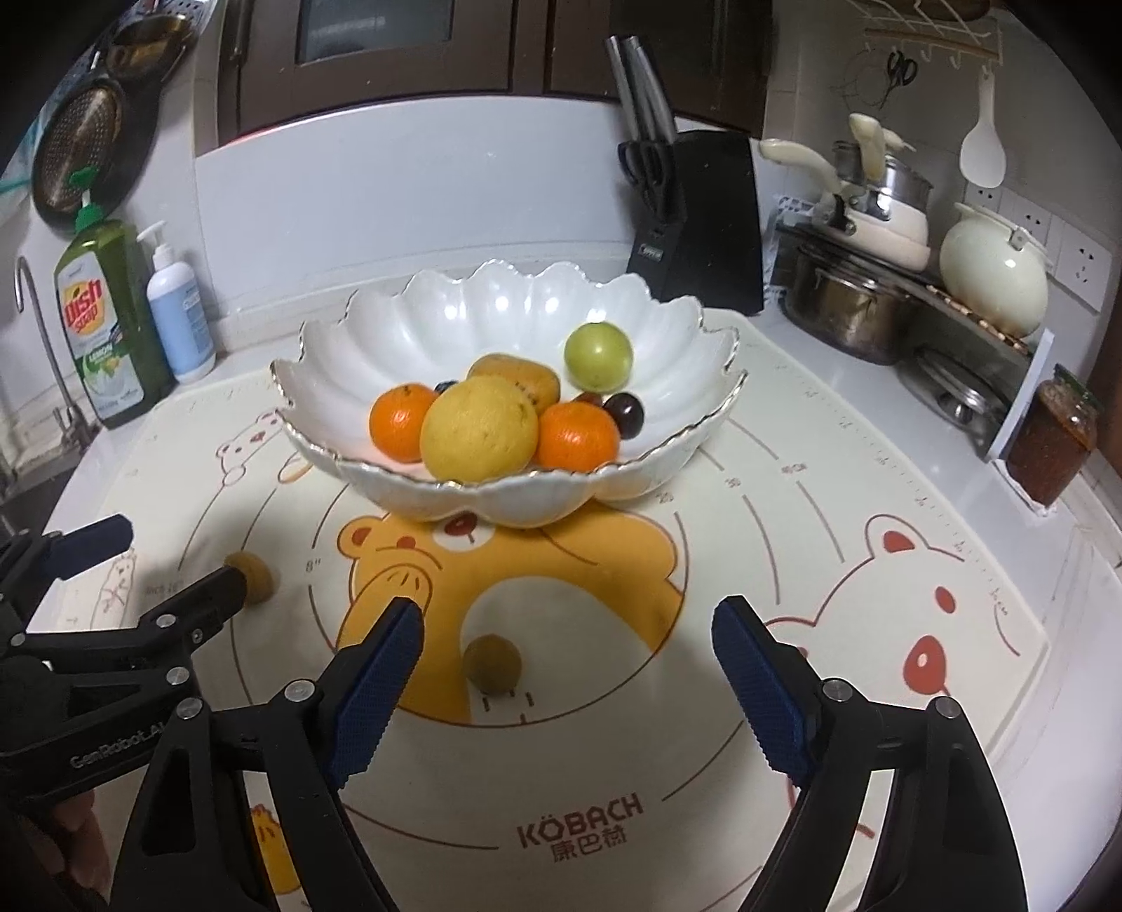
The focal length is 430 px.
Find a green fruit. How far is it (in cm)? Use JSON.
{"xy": [597, 349], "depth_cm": 27.6}
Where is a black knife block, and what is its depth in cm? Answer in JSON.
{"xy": [703, 251], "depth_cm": 40.5}
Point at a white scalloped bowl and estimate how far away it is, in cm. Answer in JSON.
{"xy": [426, 334], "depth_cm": 32.8}
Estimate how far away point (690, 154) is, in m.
0.323
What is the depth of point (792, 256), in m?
0.489
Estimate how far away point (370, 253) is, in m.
0.399
